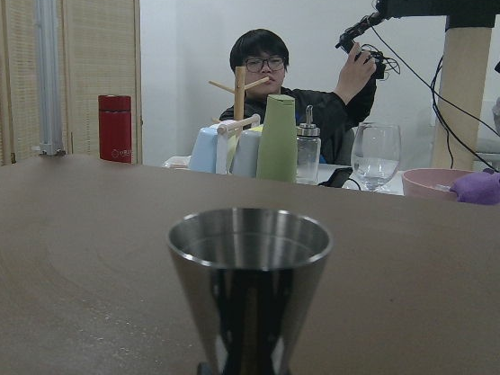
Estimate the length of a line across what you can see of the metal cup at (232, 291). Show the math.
Real size ~ 4.4 cm
Endpoints: (184, 291), (314, 291)
Size in the image = 314 - 184 = 130 px
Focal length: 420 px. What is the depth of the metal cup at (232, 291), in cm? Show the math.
Depth = focal length * real size / size in the image = 420 * 4.4 / 130 = 14.2 cm
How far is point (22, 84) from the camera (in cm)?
134.6
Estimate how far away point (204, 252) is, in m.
0.167
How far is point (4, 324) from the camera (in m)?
0.280
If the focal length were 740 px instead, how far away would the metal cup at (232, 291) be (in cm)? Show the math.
Depth = focal length * real size / size in the image = 740 * 4.4 / 130 = 25.0 cm
